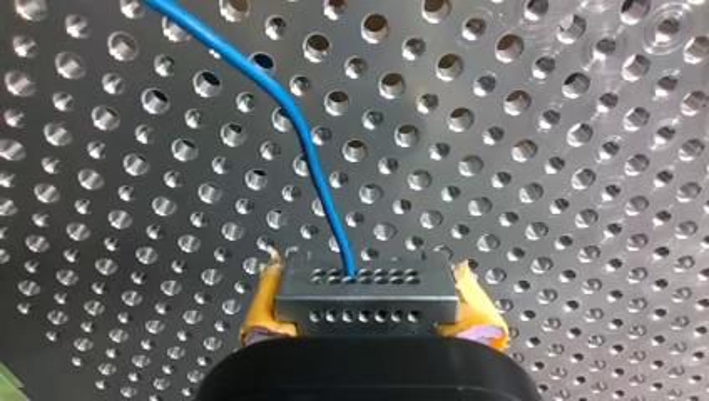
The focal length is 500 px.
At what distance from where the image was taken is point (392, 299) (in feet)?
0.37

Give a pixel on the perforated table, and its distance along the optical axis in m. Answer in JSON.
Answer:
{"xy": [544, 167], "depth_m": 0.194}

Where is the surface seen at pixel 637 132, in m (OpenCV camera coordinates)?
(0.103, -0.030, 0.186)

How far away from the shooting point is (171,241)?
0.21m

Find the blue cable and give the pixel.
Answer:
(298, 116)

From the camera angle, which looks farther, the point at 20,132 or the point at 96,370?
the point at 96,370

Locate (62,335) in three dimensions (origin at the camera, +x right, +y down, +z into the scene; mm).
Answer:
(-142, 58, 244)

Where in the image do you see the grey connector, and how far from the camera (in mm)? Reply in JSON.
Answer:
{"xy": [368, 294], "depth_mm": 115}

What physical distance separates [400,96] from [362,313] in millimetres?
89

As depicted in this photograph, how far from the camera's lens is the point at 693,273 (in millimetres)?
227

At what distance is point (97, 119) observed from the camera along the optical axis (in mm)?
180

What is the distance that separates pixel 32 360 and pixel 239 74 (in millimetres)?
193

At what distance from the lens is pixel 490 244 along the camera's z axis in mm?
218

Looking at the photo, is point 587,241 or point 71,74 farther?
point 587,241

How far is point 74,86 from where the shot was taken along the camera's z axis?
17.3 cm

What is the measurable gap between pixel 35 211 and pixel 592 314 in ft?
0.83

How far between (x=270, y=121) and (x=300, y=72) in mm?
21

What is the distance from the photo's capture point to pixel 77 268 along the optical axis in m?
0.22

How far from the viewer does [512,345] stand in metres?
0.25

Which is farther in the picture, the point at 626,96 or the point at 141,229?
the point at 141,229
